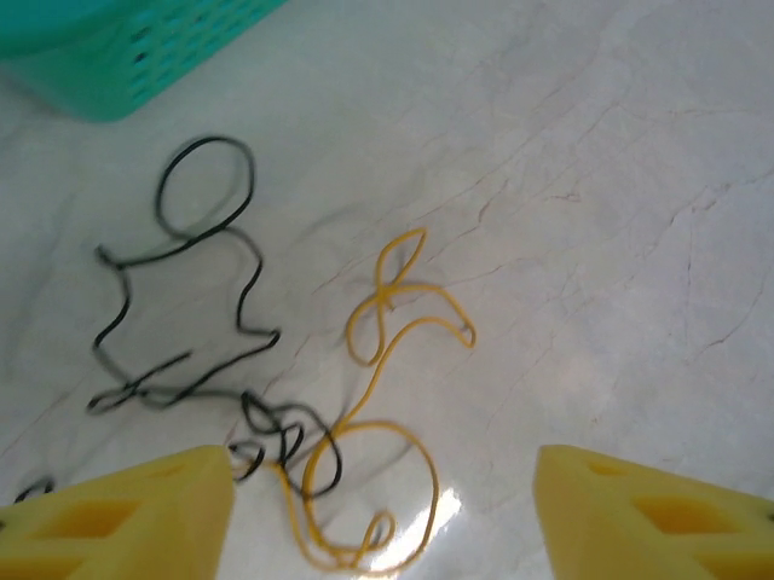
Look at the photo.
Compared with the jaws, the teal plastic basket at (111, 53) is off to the left.
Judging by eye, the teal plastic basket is 11.4 cm from the camera.
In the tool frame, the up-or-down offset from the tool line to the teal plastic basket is 7.4 cm up.
